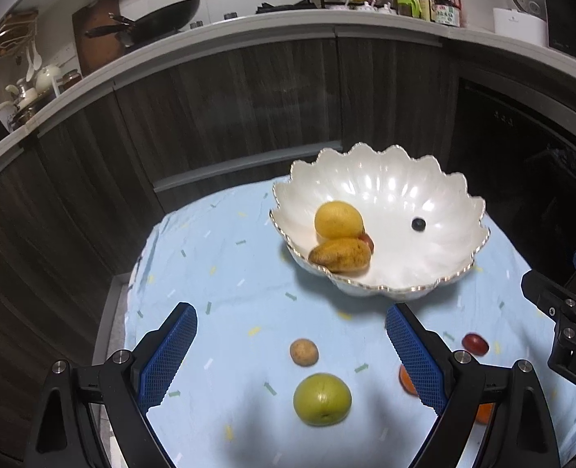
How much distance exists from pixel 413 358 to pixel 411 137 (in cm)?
81.2

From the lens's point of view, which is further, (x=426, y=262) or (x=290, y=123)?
(x=290, y=123)

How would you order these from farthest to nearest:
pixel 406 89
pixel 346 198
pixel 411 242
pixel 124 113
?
pixel 406 89 → pixel 124 113 → pixel 346 198 → pixel 411 242

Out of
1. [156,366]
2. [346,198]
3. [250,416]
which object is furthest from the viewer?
[346,198]

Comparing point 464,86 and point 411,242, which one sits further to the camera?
point 464,86

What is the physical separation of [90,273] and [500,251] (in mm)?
1153

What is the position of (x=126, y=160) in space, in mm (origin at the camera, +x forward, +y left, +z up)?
(597, 466, 214)

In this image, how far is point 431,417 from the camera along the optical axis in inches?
6.13

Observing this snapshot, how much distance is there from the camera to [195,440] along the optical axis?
0.542 ft

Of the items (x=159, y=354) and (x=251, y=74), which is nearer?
(x=159, y=354)

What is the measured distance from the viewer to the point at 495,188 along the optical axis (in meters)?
0.549

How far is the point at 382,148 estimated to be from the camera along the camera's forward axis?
730 mm

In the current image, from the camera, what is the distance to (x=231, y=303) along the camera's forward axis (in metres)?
0.283

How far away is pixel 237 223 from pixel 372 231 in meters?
0.204

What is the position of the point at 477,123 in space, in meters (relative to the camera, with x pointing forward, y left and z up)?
(0.538, -0.562, 0.332)

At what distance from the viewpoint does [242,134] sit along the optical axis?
0.633m

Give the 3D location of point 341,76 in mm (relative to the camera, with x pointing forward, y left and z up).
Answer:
(561, -140, 418)

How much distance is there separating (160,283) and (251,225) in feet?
0.527

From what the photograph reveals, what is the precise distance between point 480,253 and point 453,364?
0.303 m

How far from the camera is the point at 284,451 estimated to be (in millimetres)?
158

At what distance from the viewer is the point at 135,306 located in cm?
27.7

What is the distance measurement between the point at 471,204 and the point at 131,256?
1023 millimetres

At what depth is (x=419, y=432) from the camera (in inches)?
5.84
